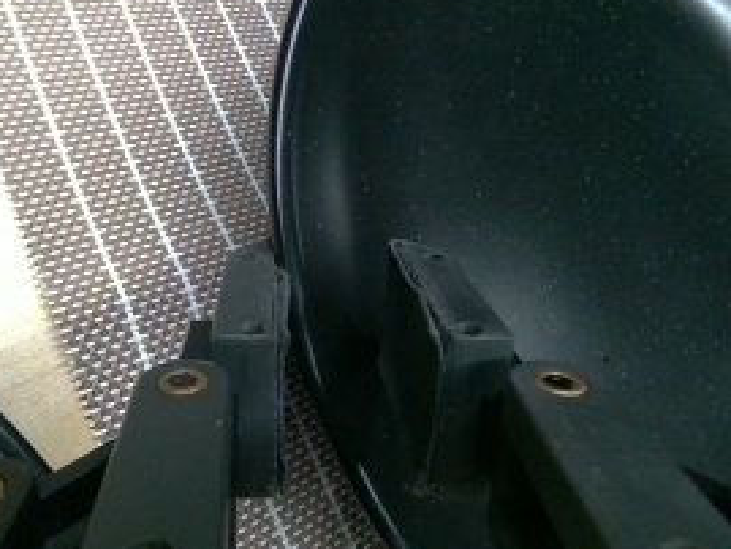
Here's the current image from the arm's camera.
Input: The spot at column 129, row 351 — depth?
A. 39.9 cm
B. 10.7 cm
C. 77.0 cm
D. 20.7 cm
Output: B
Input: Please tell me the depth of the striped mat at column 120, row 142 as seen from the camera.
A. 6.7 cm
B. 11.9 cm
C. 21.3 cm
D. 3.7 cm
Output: B
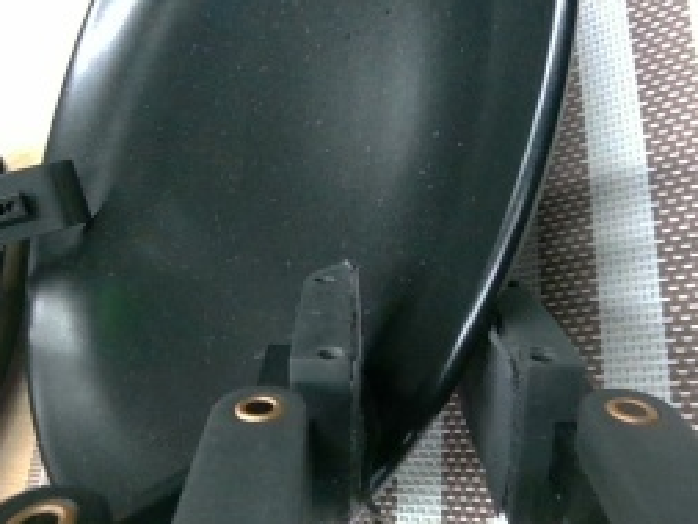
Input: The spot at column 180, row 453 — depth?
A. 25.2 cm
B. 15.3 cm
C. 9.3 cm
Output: B
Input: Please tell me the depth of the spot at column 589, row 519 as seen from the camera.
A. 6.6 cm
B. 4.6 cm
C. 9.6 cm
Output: A
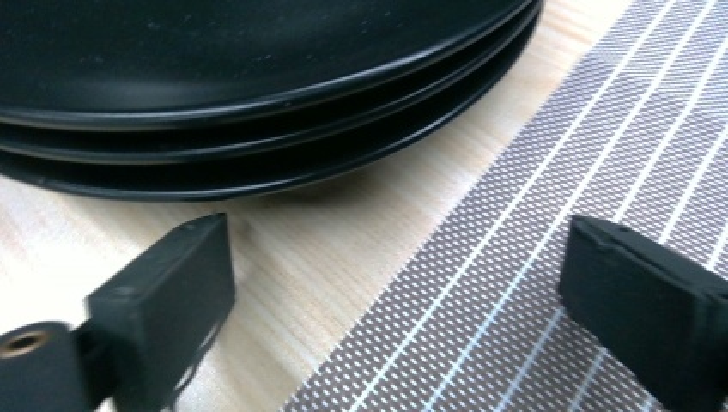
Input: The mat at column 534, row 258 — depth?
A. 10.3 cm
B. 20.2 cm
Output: A
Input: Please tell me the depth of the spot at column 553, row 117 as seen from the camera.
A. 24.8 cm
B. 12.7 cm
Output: B
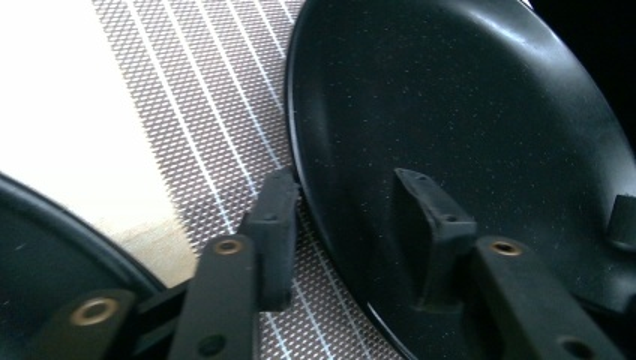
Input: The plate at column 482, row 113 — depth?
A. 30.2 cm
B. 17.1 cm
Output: B
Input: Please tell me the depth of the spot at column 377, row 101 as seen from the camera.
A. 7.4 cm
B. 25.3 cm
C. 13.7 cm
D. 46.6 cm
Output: C
